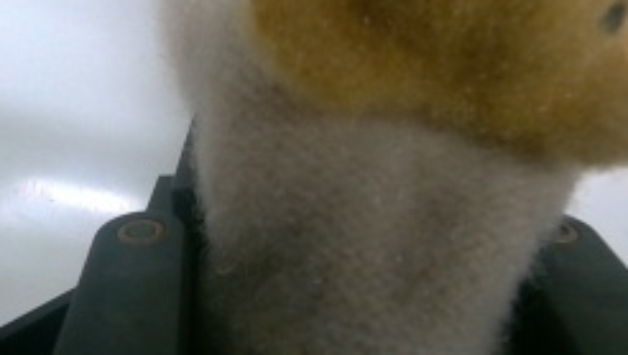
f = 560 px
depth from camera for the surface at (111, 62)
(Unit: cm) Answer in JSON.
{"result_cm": 12.1}

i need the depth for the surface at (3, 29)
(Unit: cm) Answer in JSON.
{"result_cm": 11.5}

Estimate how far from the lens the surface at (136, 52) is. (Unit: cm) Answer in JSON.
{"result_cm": 12.2}

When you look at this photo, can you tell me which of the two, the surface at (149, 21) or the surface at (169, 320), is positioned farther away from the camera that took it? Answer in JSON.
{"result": "surface at (149, 21)"}

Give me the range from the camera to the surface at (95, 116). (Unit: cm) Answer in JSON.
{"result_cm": 12.3}

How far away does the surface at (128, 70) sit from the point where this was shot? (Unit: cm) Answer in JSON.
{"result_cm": 12.2}

